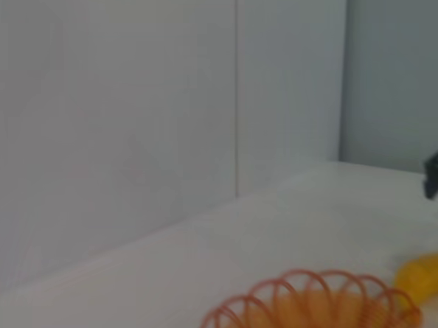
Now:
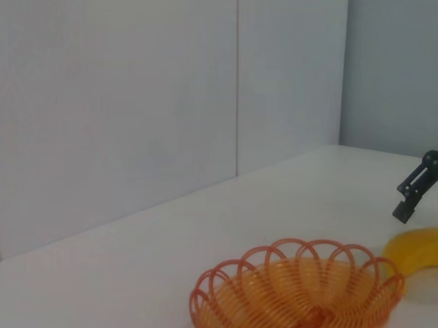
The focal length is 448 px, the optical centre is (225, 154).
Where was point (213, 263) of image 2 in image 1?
[217, 298]
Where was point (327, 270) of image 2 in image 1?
[338, 303]
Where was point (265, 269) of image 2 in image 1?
[273, 304]
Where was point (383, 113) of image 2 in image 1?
[383, 129]
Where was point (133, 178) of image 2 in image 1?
[132, 205]
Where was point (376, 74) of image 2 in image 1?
[375, 89]
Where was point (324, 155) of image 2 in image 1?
[325, 173]
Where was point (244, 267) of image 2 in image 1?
[251, 303]
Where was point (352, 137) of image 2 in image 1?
[351, 151]
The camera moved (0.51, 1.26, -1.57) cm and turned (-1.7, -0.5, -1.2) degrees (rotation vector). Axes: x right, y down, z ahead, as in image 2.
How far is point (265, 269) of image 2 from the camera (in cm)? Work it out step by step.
Match in image 1: (273, 304)
Lens distortion: small
Without the rotation = (273, 304) rotated by (1.7, 0.5, 1.2) degrees = (273, 290)
Shift in y = 290 - 269 = 21 px
Pixels from centre = 290 - 154 = 136 px
Depth = (focal length · move down - pixels from centre · move ahead) / shift = (448 · 1.26 - 136 · (-1.57)) / 21 = (564.48 - (-213.52)) / 21 = 778 / 21 = 37.0 cm
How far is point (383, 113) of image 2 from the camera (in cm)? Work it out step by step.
Match in image 1: (383, 129)
Lens distortion: small
Without the rotation = (383, 129) rotated by (1.7, 0.5, 1.2) degrees = (388, 119)
Shift in y = 119 - 113 = 6 px, too small to triangulate
Estimated depth ≈ 93.9 cm
